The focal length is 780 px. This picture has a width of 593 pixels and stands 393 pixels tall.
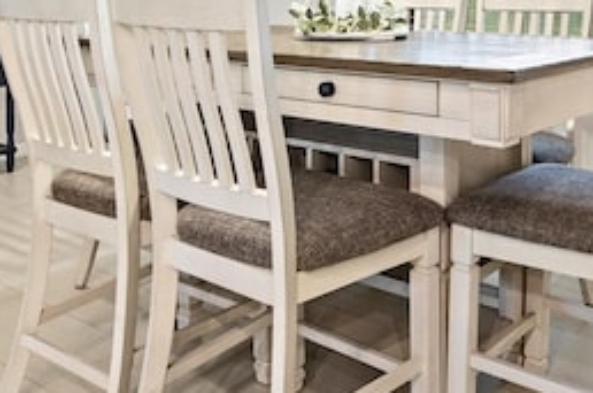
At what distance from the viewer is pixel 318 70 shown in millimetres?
1666

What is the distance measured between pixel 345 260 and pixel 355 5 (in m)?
0.89

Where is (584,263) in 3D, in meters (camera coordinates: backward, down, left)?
(-1.51, 0.13, -0.57)

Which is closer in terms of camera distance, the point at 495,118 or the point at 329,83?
the point at 495,118

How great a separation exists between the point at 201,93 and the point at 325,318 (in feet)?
4.26

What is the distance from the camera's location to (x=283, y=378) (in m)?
1.46

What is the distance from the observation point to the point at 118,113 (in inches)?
67.3

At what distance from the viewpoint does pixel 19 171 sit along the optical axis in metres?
4.85

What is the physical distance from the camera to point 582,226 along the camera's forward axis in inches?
59.1

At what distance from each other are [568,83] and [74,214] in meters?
1.20

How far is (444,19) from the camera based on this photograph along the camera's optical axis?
2953mm

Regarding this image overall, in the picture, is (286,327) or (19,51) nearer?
(286,327)

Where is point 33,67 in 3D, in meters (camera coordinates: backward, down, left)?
(-1.89, -0.31, 0.60)

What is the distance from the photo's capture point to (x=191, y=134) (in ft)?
4.95

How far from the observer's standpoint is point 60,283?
2993 millimetres

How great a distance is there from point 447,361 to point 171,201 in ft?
2.36

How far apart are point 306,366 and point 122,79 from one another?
102 centimetres

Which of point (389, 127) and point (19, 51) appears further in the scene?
point (19, 51)

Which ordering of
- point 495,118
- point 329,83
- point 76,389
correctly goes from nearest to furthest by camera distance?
point 495,118 < point 329,83 < point 76,389

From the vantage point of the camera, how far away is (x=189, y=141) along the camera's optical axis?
5.06 feet

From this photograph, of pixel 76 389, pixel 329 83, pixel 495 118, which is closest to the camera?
pixel 495 118

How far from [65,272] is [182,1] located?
1.96 meters

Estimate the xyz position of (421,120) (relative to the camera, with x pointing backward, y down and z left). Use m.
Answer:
(-1.51, -0.15, -0.25)
